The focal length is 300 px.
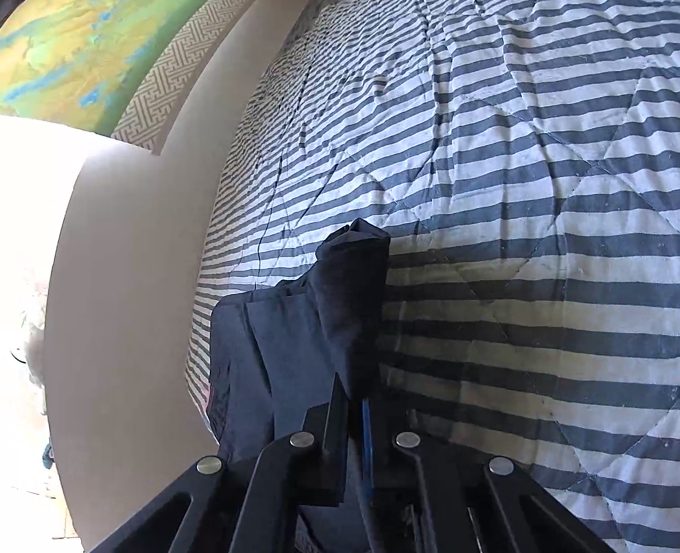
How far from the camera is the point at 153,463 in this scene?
609mm

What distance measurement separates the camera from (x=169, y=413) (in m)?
0.659

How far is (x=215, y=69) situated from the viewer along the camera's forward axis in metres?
0.712

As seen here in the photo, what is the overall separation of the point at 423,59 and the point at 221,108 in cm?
73.1

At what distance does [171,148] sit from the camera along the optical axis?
66.6cm

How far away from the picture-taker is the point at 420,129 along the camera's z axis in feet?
0.672

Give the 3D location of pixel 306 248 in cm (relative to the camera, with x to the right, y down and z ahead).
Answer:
(-3.3, -2.8, 29.9)

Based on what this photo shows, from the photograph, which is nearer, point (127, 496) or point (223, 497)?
point (223, 497)

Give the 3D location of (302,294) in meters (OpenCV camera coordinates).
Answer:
(-0.030, 0.014, 0.237)

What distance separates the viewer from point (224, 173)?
0.758 metres

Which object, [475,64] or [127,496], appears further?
[127,496]

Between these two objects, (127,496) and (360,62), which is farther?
(127,496)

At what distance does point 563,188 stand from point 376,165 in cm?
15.3

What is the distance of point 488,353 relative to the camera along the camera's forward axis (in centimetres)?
13.1

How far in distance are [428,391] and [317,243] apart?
0.176 metres

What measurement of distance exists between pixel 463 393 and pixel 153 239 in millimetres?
759

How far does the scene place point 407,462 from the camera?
0.224 ft

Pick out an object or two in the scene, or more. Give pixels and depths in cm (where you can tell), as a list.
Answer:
- pants (353,305)
- quilt (547,208): 12.1 cm
